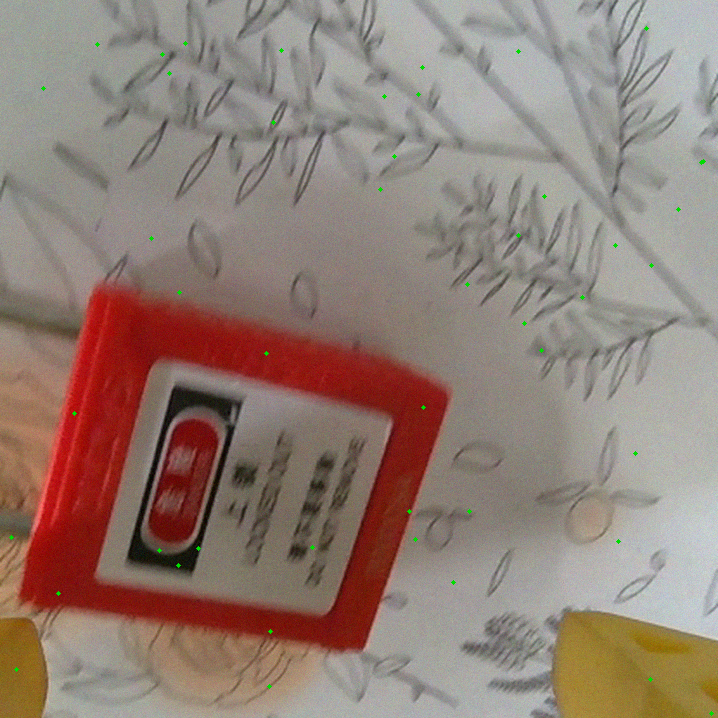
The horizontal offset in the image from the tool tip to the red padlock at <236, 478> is 0.8 cm left.
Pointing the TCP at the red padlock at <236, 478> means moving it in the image up.
